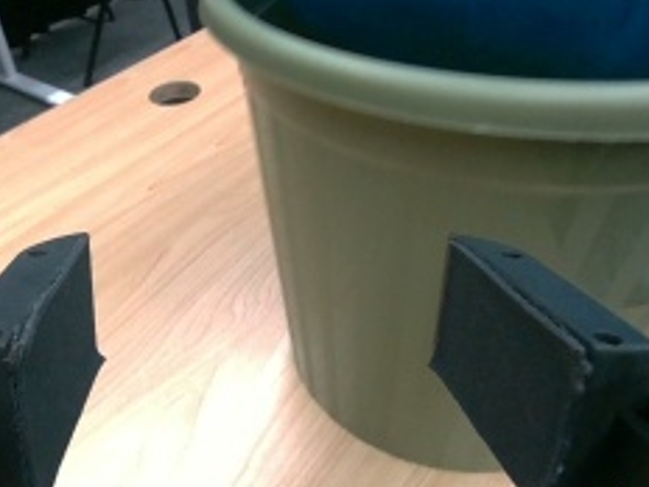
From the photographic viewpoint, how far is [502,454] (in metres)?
0.094

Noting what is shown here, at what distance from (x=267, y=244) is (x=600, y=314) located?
32.8 centimetres

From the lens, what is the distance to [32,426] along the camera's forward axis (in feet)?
0.236

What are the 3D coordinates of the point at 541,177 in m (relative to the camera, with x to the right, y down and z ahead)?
(0.057, -0.017, 0.175)

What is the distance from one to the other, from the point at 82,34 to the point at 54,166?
212.3cm

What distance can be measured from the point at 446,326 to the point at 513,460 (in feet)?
0.091

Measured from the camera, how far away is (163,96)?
0.566 meters

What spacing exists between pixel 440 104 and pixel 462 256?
66 mm

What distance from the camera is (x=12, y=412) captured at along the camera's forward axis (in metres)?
0.068

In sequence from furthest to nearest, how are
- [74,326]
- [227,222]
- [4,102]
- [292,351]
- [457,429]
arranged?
[4,102], [227,222], [292,351], [457,429], [74,326]

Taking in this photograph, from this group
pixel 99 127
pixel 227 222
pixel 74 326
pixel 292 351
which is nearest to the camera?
pixel 74 326

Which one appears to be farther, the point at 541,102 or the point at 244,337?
the point at 244,337

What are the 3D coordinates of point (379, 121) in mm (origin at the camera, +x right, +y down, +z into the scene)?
(14, -33, 174)

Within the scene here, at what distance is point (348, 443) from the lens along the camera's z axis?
0.968 feet

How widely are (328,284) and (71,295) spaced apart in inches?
5.96

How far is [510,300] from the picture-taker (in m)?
0.092

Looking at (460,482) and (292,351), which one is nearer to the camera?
(460,482)

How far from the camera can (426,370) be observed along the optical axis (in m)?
0.238

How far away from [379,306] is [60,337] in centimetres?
15.3

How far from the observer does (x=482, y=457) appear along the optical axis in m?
0.278

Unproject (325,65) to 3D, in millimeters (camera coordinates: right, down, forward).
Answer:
(0, -47, 166)

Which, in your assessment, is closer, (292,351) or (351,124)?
(351,124)

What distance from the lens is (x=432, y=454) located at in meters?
0.280
